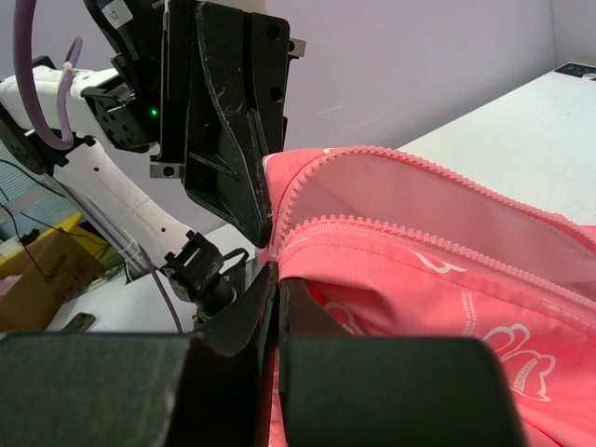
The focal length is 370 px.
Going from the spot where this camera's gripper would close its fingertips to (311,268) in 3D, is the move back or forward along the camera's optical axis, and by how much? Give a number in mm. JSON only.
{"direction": "back", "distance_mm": 23}

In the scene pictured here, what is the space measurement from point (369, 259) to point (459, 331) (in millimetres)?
54

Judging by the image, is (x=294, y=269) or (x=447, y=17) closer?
(x=294, y=269)

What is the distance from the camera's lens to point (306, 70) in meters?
0.736

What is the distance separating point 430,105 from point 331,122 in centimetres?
22.1

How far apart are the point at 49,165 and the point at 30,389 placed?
21.13 inches

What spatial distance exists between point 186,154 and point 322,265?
118 mm

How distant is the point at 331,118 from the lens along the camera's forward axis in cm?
79.2

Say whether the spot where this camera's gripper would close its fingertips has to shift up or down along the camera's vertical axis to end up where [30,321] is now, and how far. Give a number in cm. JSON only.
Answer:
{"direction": "down", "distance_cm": 21.5}

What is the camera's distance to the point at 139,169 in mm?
796

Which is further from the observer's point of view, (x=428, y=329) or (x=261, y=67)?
(x=261, y=67)

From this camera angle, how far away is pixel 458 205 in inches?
7.03

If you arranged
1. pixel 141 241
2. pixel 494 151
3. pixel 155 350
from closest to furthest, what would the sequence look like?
1. pixel 155 350
2. pixel 141 241
3. pixel 494 151

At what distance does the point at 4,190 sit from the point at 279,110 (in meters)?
0.838

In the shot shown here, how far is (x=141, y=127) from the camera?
0.297m

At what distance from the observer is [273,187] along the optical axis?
0.168 metres

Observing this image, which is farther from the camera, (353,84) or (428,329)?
(353,84)

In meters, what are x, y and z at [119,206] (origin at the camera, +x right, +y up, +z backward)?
(-0.247, 0.031, -0.501)

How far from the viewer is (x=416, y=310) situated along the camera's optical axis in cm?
14.4

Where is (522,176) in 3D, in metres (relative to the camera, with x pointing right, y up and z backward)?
(0.342, 0.080, -0.550)

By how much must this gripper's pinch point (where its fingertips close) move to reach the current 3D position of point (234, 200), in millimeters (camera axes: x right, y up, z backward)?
(-27, 31, -42)

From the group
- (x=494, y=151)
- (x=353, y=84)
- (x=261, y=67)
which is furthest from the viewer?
(x=353, y=84)

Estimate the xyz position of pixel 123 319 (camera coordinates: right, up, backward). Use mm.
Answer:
(-376, -195, -778)

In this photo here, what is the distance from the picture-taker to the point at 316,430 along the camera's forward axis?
0.029 metres

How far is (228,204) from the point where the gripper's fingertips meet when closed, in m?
0.066

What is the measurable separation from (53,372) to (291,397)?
0.068 ft

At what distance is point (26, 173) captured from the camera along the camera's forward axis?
2.460 feet
